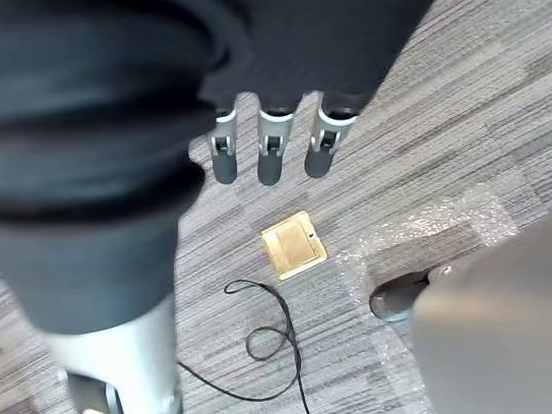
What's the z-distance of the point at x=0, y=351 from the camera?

~83.9 cm

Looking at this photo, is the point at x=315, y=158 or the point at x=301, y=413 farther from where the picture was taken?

The point at x=301, y=413

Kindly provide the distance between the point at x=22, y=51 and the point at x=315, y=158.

~13.8 cm

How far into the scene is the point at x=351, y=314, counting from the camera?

~56.1 cm

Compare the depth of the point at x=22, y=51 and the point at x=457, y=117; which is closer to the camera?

The point at x=22, y=51

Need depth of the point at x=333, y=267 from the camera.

~58.2 cm

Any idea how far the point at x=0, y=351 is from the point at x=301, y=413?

~86.5 cm

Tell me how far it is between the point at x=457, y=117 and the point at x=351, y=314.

~40.3 cm

